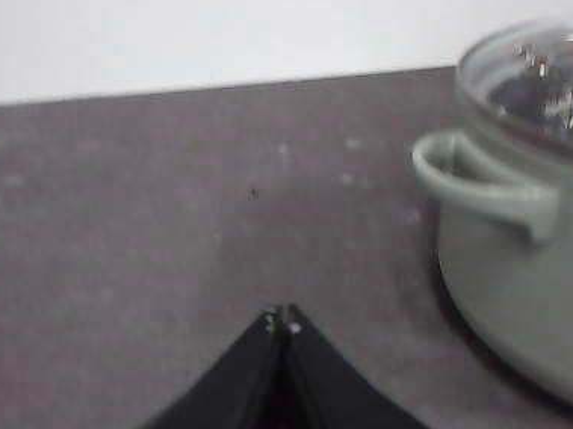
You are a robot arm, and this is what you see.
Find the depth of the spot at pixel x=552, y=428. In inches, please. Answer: 12.7 inches
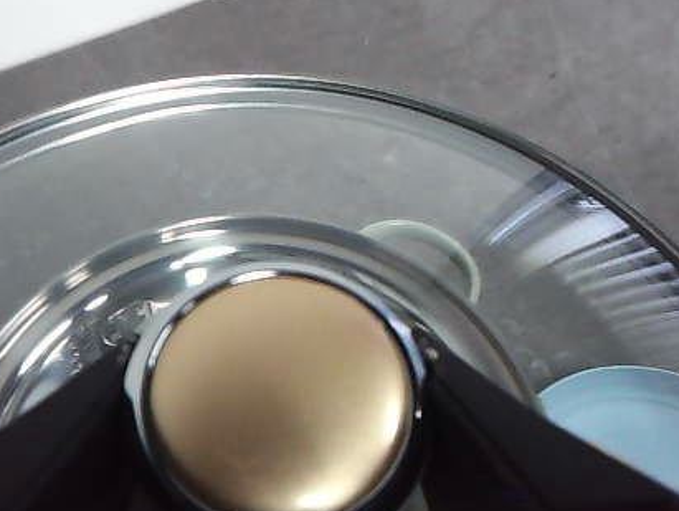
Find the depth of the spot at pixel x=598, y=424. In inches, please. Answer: 18.2 inches
